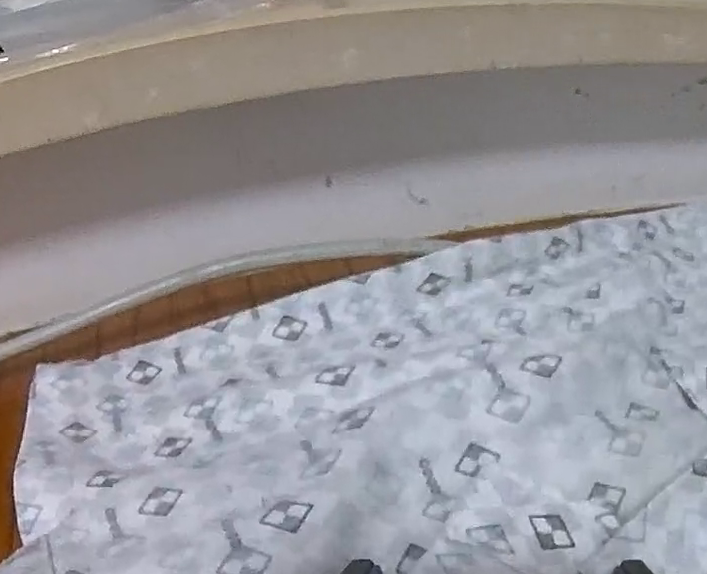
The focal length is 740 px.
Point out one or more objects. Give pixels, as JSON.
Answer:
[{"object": "pale beige window ledge", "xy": [383, 49]}]

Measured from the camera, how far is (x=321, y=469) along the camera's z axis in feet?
0.59

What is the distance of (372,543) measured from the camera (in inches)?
6.35

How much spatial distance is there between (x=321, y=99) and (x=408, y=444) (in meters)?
0.16

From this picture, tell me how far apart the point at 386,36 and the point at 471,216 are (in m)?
0.11

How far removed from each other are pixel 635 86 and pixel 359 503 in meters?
0.25

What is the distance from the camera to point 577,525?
0.16 m

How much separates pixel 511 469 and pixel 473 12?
0.526 ft

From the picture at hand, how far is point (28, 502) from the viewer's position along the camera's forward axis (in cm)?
18.8

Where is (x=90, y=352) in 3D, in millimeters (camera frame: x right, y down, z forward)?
(-102, 22, 273)

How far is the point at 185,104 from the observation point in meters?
0.24

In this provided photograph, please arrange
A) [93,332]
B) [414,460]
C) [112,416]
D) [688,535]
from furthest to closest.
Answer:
[93,332], [112,416], [414,460], [688,535]

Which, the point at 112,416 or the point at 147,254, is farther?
the point at 147,254

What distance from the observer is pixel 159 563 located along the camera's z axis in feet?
0.52

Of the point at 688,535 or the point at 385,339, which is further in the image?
the point at 385,339

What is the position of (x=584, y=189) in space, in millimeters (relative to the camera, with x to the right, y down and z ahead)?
(109, -48, 343)

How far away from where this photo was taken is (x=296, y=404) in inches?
8.89

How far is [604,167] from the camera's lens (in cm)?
34.0
